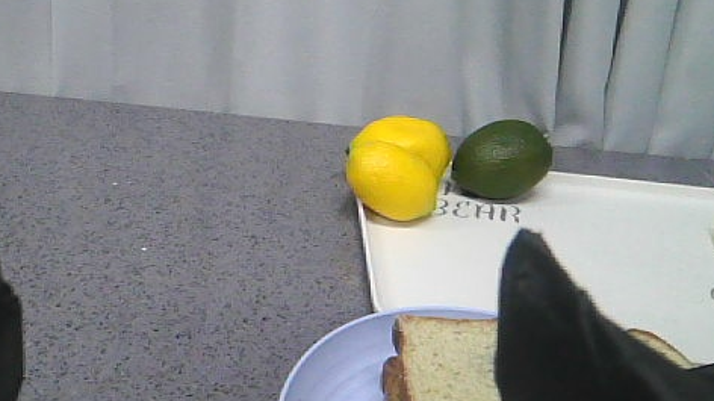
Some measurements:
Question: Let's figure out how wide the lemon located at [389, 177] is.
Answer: 7.4 cm

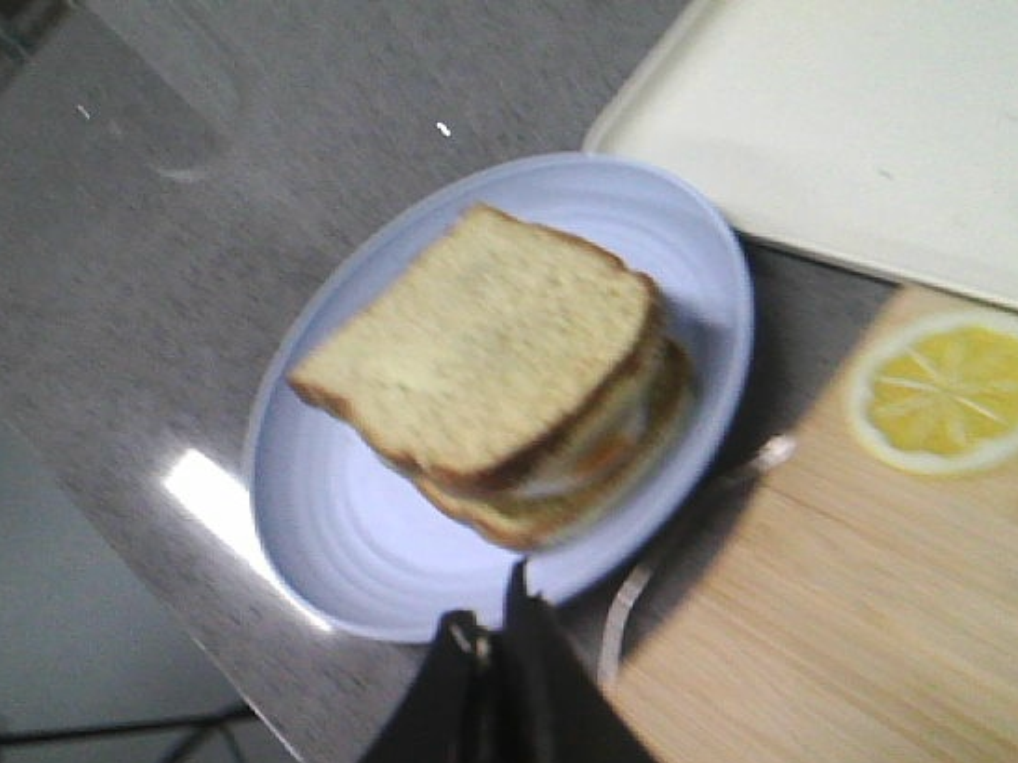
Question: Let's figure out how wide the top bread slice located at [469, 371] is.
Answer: 11.1 cm

